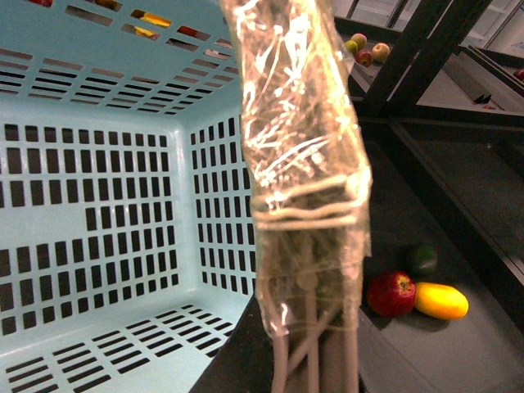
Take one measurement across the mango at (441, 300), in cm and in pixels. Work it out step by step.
Physical size ≈ 6.2 cm
Edge pixels: (439, 318), (444, 285)
Apparent size = √((444 - 439)² + (318 - 285)²) = 33 px
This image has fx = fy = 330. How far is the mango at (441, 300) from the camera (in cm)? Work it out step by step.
Distance from the camera = focal length · physical size / apparent size = 330 · 6.2 / 33 = 62.0 cm
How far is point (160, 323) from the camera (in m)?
0.312
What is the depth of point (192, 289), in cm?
36.3
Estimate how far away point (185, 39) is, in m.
0.214
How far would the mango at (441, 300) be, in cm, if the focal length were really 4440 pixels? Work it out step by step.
Distance from the camera = focal length · physical size / apparent size = 4440 · 6.2 / 33 = 834.2 cm
